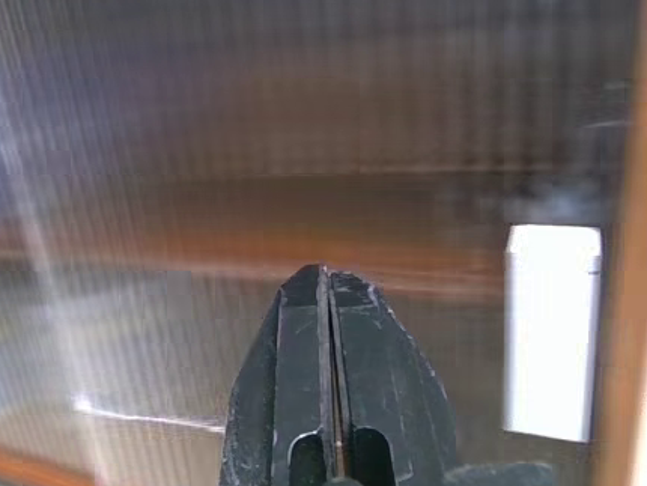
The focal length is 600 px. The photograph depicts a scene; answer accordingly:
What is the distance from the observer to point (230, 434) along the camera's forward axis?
0.071 metres

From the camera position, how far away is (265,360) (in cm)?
8.2

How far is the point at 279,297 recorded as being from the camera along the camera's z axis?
9.4 cm

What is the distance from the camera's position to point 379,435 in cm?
6.9

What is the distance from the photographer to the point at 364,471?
0.072m

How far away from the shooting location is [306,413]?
7.2 cm
